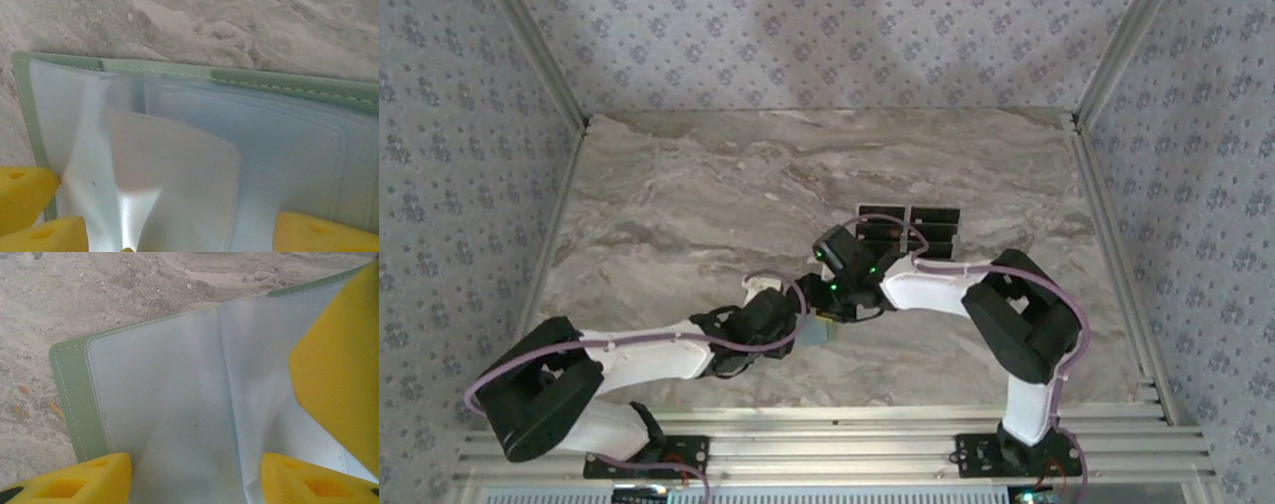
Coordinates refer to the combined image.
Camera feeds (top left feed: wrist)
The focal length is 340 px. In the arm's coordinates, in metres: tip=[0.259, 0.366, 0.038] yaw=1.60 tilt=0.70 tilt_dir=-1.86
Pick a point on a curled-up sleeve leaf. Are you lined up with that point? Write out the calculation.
Curled-up sleeve leaf: pixel (177, 206)
Where the gripper would land if lowered straight down: (215, 203)
Gap right in the image ≈ -0.015 m
Gap up in the image ≈ -0.006 m
Image right, in the arm's axes = (cos(yaw), sin(yaw)) = (cos(1.60), sin(1.60)) = (-0.029, 1.000)
Image up, in the arm's axes = (-sin(yaw), cos(yaw)) = (-1.000, -0.029)
Move = gap right × image right + gap up × image up = -0.015 × (-0.029, 1.000) + (-0.006) × (-1.000, -0.029) = (0.006, -0.015) m
New position = tip + move = (0.259, 0.366) + (0.006, -0.015) = (0.265, 0.351) m
Distance to move = √(0.006² + (-0.015)²) = 0.016 m
Lined up (within 0.02 m)? 0.016 < 0.02, so yes
